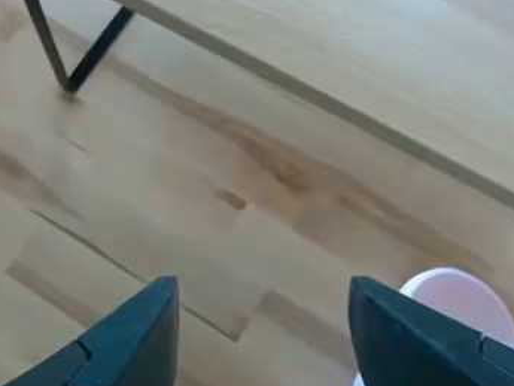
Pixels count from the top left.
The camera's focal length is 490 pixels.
To point right at the black frame bar @ (72, 81), the image-frame shift for the gripper is up.
The range from the camera to the black frame bar @ (72, 81) is 14.4 inches.
The black frame bar @ (72, 81) is positioned to the gripper's left.
